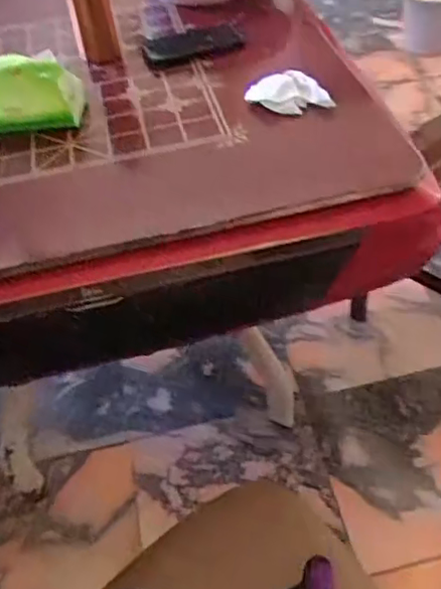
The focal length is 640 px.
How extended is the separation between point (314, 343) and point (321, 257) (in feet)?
2.789

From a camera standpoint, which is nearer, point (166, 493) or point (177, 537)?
point (177, 537)

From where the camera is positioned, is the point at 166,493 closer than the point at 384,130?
No

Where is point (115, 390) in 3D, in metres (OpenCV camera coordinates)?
(-0.256, 0.233, 1.568)

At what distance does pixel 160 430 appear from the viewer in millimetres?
1529

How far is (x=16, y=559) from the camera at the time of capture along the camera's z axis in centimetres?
130.6

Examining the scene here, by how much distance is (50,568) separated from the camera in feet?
4.340

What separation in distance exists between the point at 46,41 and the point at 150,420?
864 mm

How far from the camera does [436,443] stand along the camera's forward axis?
4.663 ft

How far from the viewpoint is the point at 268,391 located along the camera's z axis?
154.7 centimetres

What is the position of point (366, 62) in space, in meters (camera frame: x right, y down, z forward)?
(0.559, -0.884, 2.383)

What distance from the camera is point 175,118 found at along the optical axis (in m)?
0.919

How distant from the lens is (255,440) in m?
1.457

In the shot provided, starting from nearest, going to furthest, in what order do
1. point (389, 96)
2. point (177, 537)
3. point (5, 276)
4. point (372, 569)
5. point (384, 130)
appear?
point (5, 276) < point (177, 537) < point (384, 130) < point (372, 569) < point (389, 96)

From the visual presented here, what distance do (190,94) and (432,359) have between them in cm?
96.7

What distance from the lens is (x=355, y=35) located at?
270.6 cm

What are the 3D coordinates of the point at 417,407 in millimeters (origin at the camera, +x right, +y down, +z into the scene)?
(465, 266, 1488)

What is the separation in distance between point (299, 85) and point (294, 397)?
0.826m

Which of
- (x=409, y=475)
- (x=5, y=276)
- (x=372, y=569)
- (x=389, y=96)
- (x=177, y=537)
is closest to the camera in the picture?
(x=5, y=276)

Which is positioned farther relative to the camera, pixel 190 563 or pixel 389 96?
pixel 389 96

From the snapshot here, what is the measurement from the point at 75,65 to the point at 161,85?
174mm

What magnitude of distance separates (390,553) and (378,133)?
2.690 ft

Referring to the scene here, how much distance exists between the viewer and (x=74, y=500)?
1405 mm
